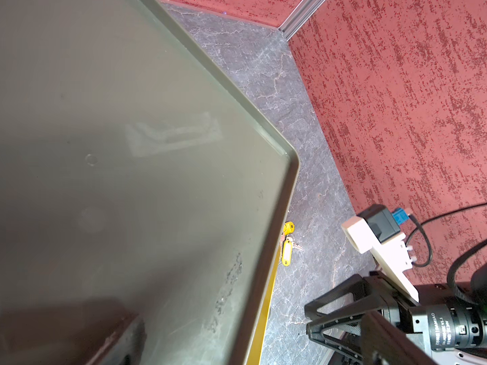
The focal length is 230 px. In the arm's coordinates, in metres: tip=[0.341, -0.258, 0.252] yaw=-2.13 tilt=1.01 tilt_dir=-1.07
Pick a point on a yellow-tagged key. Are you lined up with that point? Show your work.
Yellow-tagged key: at (286, 251)
Where the gripper would land, going straight down: (212, 315)
Offset right in the picture ≈ 0.276 m
Offset up in the picture ≈ 0.076 m
Picture right, in the arm's axes = (cos(yaw), sin(yaw)) = (cos(-2.13), sin(-2.13)) = (-0.531, -0.848)
Picture up, in the arm's axes = (-sin(yaw), cos(yaw)) = (0.848, -0.531)
Move = offset right × picture right + offset up × picture up = 0.276 × (-0.531, -0.848) + 0.076 × (0.848, -0.531) = (-0.082, -0.274) m
Target = tip + move = (0.341, -0.258) + (-0.082, -0.274) = (0.259, -0.532) m
Length of the move = √((-0.082)² + (-0.274)²) = 0.286 m
Lined up (within 0.02 m)? 0.286 ≥ 0.02, so no
